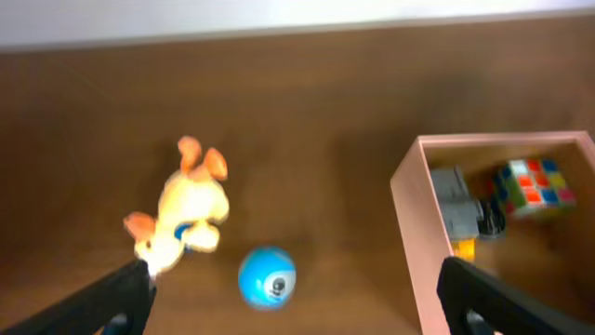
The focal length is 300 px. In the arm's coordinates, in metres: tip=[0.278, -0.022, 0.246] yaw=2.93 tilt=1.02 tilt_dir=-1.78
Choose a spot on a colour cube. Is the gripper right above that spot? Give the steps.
Colour cube: at (532, 191)
Where the gripper would land: (295, 332)
Error right in the picture ≈ 0.263 m
Error up in the picture ≈ 0.137 m
Picture right, in the arm's axes = (cos(yaw), sin(yaw)) = (cos(2.93), sin(2.93)) = (-0.978, 0.210)
Picture up, in the arm's axes = (-sin(yaw), cos(yaw)) = (-0.210, -0.978)
Move = error right × picture right + error up × picture up = 0.263 × (-0.978, 0.210) + 0.137 × (-0.210, -0.978) = (-0.286, -0.079) m
Target = tip + move = (0.278, -0.022) + (-0.286, -0.079) = (-0.008, -0.101) m
Distance to move = √((-0.286)² + (-0.079)²) = 0.297 m
Lined up (within 0.02 m)? 0.297 ≥ 0.02, so no
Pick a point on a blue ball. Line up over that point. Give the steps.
Blue ball: at (267, 269)
Where the gripper would land: (295, 332)
Error right in the picture ≈ -0.028 m
Error up in the picture ≈ 0.049 m
Picture right, in the arm's axes = (cos(yaw), sin(yaw)) = (cos(2.93), sin(2.93)) = (-0.978, 0.210)
Picture up, in the arm's axes = (-sin(yaw), cos(yaw)) = (-0.210, -0.978)
Move = error right × picture right + error up × picture up = -0.028 × (-0.978, 0.210) + 0.049 × (-0.210, -0.978) = (0.017, -0.054) m
Target = tip + move = (0.278, -0.022) + (0.017, -0.054) = (0.295, -0.076) m
Distance to move = √(0.017² + (-0.054)²) = 0.057 m
Lined up already (within 0.02 m)? 0.057 ≥ 0.02, so no
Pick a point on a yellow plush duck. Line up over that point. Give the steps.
Yellow plush duck: at (192, 200)
Where the gripper would land: (295, 332)
Error right in the picture ≈ -0.113 m
Error up in the picture ≈ 0.119 m
Picture right, in the arm's axes = (cos(yaw), sin(yaw)) = (cos(2.93), sin(2.93)) = (-0.978, 0.210)
Picture up, in the arm's axes = (-sin(yaw), cos(yaw)) = (-0.210, -0.978)
Move = error right × picture right + error up × picture up = -0.113 × (-0.978, 0.210) + 0.119 × (-0.210, -0.978) = (0.086, -0.140) m
Target = tip + move = (0.278, -0.022) + (0.086, -0.140) = (0.364, -0.162) m
Distance to move = √(0.086² + (-0.140)²) = 0.164 m
Lined up already (within 0.02 m)? 0.164 ≥ 0.02, so no
